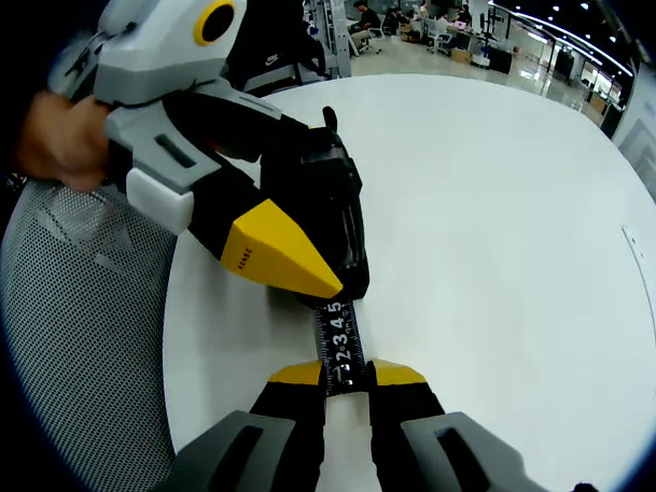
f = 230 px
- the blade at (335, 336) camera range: 4.4 inches.
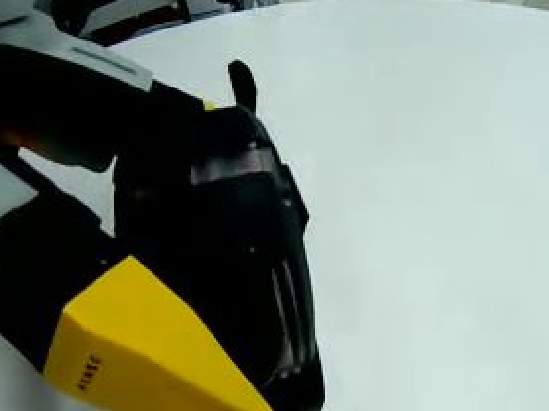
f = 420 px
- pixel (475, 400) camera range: 4.9 inches.
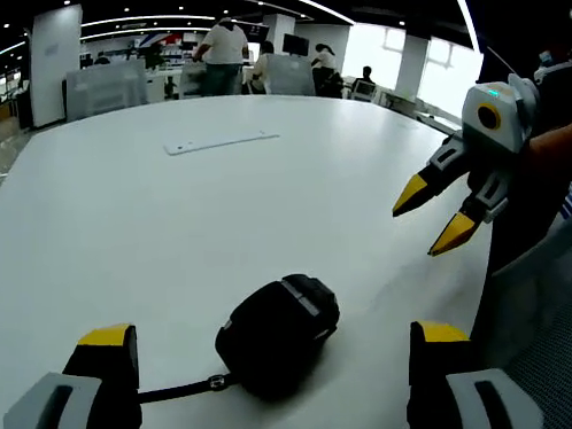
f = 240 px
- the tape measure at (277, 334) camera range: 5.1 inches.
